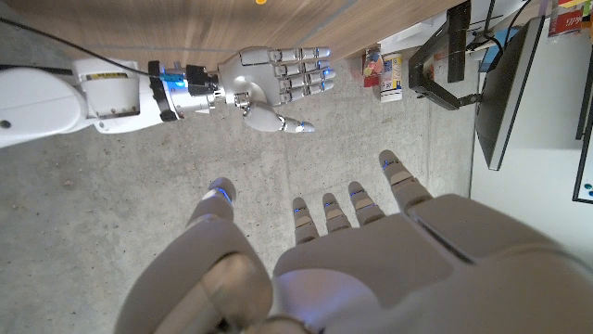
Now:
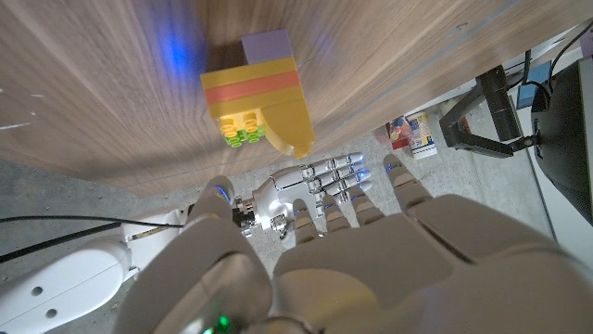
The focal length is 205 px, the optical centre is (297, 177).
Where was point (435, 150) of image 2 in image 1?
[400, 96]
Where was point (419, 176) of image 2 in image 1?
[381, 120]
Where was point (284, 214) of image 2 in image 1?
[249, 93]
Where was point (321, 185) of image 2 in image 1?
[287, 73]
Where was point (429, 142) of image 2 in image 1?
[397, 86]
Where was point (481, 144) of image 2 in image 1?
[436, 91]
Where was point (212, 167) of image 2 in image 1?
[174, 50]
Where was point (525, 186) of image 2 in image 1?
[463, 148]
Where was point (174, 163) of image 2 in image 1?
[130, 24]
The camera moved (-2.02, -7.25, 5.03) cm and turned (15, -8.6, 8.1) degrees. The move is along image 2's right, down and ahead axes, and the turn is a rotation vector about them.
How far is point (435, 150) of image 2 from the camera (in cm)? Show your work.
Match in image 1: (400, 96)
Lens distortion: small, but non-square pixels can throw off triangulation
Estimated depth ≈ 101.0 cm
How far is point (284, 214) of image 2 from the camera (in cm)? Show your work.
Match in image 1: (249, 93)
Lens distortion: small, but non-square pixels can throw off triangulation
Estimated depth ≈ 30.8 cm
